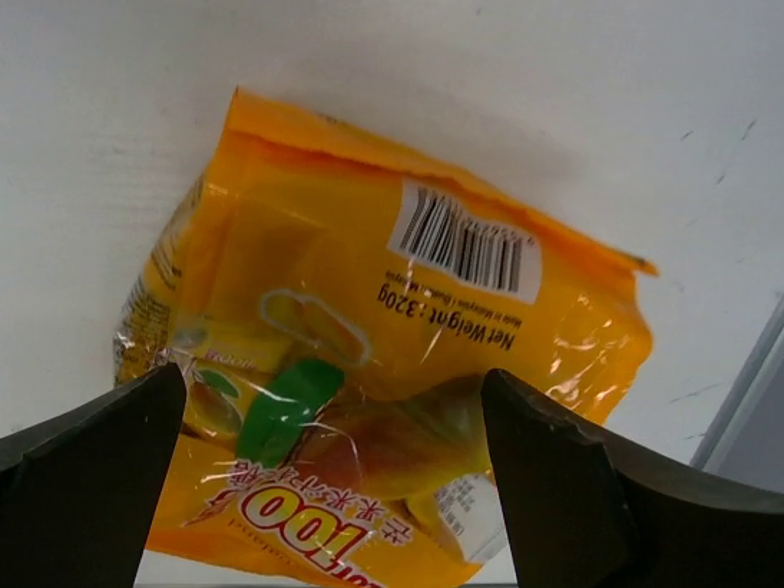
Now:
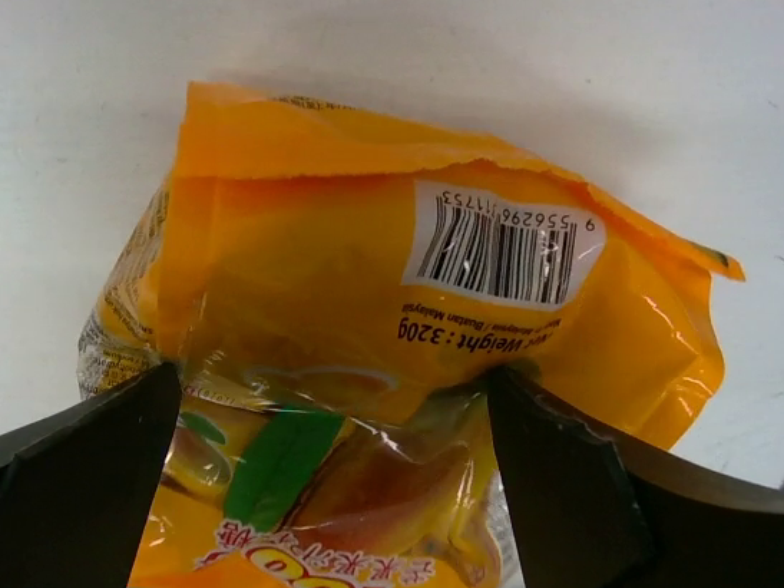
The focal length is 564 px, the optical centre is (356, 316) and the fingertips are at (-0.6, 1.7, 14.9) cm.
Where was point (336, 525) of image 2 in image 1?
[330, 463]
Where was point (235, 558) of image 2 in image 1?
[233, 514]
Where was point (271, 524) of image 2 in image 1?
[276, 461]
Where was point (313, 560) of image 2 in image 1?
[309, 490]
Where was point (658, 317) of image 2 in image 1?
[591, 313]
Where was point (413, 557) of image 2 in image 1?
[394, 513]
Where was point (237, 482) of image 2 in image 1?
[247, 427]
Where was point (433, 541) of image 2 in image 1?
[411, 509]
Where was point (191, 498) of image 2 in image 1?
[207, 443]
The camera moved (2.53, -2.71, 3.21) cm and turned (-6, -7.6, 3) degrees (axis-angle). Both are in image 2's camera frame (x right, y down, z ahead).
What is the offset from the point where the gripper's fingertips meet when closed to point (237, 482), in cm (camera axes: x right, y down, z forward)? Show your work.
In image 1: (247, 427)
Lens distortion: small
Without the rotation = (247, 427) rotated by (6, 7.6, -3) degrees = (328, 369)
Parallax in y = 369 − 482 = -113 px
Pixels from centre = 369 − 316 = 53 px
Depth = (focal length × move down − pixels from centre × move ahead) ÷ parallax = (564 × (-2.71) − 53 × 3.21) ÷ (-113) = (-1528.44 − 170.13) ÷ (-113) = -1698.57 ÷ (-113) = 15.0 cm
Right of the camera = (x − centre x) × depth ÷ focal length = (237 − 356) × 15.0 ÷ 564 = -3.2 cm
Down from the camera = (y − centre y) × depth ÷ focal length = (482 − 316) × 15.0 ÷ 564 = 4.4 cm
From the fingertips = (right, down, depth) − fingertips = (-3.2, 4.4, 15.0) − (-0.6, 1.7, 14.9) = (-2.6, 2.7, 0.1) cm
Between the fingers? no
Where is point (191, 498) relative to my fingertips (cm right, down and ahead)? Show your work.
In image 1: (207, 443)
Lens distortion: small
Without the rotation = (207, 443) rotated by (6, 7.6, -3) degrees = (292, 385)
Parallax in y = 385 − 498 = -113 px
Pixels from centre = 385 − 316 = 69 px
Depth = (focal length × move down − pixels from centre × move ahead) ÷ parallax = (564 × (-2.71) − 69 × 3.21) ÷ (-113) = (-1528.44 − 221.49) ÷ (-113) = -1749.93 ÷ (-113) = 15.5 cm
Right of the camera = (x − centre x) × depth ÷ focal length = (191 − 356) × 15.5 ÷ 564 = -4.5 cm
Down from the camera = (y − centre y) × depth ÷ focal length = (498 − 316) × 15.5 ÷ 564 = 5.0 cm
From the fingertips = (right, down, depth) − fingertips = (-4.5, 5.0, 15.5) − (-0.6, 1.7, 14.9) = (-3.9, 3.3, 0.6) cm
Between the fingers? no
